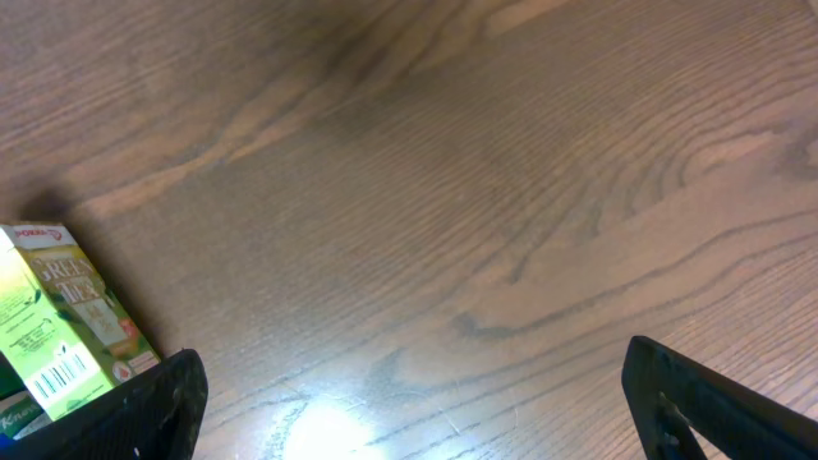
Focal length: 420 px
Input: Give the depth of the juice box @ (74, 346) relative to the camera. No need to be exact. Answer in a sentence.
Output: The camera is 24 cm from the juice box @ (74, 346).
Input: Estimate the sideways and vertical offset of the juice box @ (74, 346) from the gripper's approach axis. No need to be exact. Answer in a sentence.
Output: Aligning the claw with the juice box @ (74, 346) in the gripper's frame takes 19 cm to the left and 9 cm down.
